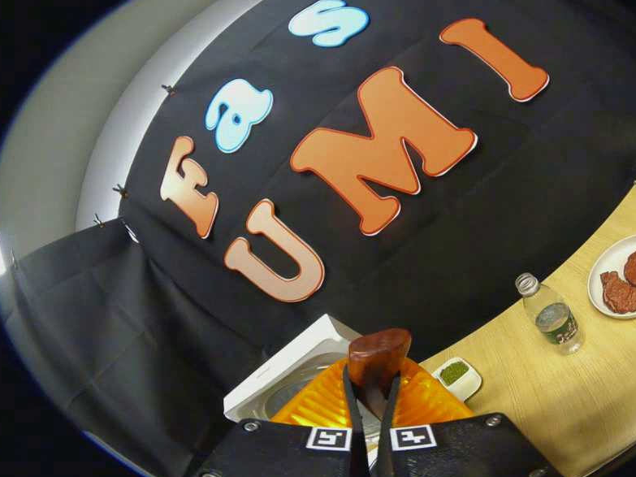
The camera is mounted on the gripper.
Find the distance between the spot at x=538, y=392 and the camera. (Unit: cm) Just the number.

24.3

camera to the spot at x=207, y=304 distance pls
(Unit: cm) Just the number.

92.1

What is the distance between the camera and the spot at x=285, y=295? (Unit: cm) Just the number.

80.1

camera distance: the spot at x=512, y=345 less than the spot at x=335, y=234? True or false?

true

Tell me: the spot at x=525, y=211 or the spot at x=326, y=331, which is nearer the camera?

spot at x=326, y=331

